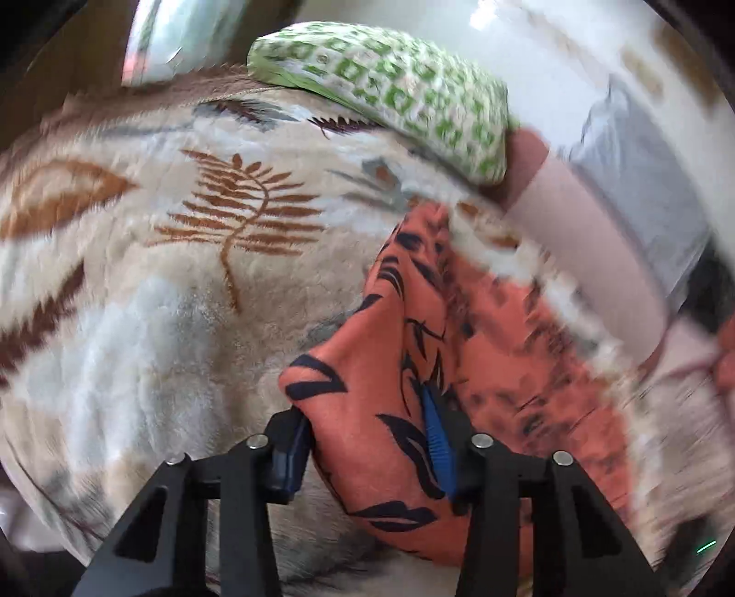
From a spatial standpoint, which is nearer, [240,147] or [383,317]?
[383,317]

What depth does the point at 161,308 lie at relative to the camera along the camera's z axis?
10.5cm

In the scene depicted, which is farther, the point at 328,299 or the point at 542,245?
the point at 542,245

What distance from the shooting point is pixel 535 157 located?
1.600 feet

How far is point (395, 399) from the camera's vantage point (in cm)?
10.4

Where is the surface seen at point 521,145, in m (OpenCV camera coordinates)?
(0.364, -0.397, 0.498)

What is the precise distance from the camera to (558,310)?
1.351 ft

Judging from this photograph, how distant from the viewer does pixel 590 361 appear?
15.19 inches

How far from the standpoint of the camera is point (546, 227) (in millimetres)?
515

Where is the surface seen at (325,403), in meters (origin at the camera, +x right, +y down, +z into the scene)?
(-0.014, 0.030, 0.093)

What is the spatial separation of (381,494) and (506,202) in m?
0.61

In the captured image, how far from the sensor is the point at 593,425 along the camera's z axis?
0.680 feet

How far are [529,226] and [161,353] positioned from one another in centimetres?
65.7

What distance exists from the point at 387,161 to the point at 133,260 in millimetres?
353

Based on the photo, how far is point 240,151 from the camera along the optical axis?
0.24m

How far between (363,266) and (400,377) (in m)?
0.12

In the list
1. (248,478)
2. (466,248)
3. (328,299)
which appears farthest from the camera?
(466,248)

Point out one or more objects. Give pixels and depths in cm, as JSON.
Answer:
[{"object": "blanket", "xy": [184, 276], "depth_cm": 11.9}, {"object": "pink bolster", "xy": [587, 248], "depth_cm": 50.3}, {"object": "orange cloth", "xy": [376, 368], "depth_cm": 10.7}, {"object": "green-and-white patterned pillow", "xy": [390, 92], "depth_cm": 35.0}]
